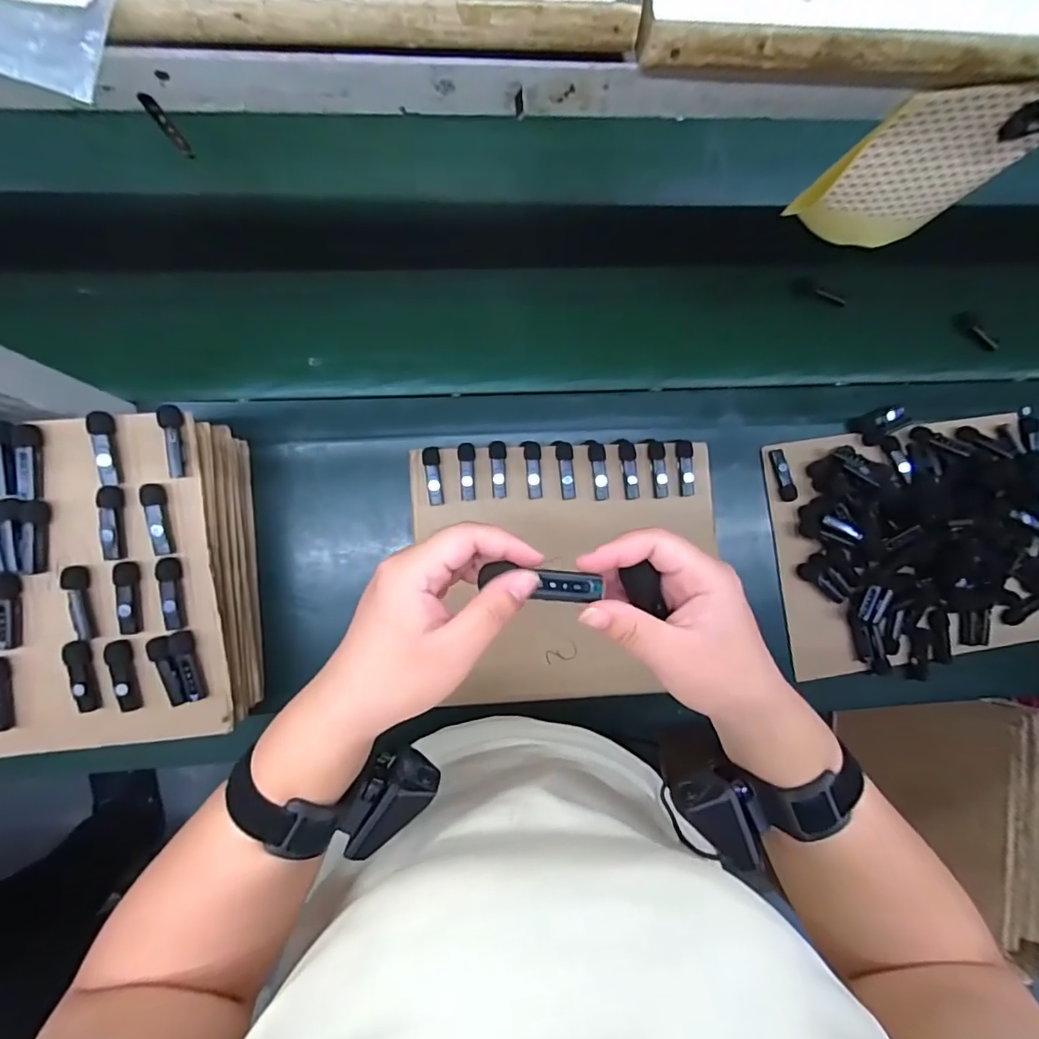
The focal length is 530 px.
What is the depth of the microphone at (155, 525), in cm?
48.0
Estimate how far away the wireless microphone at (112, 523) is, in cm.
47.6
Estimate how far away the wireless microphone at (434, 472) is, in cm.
59.6
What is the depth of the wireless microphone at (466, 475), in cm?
59.9
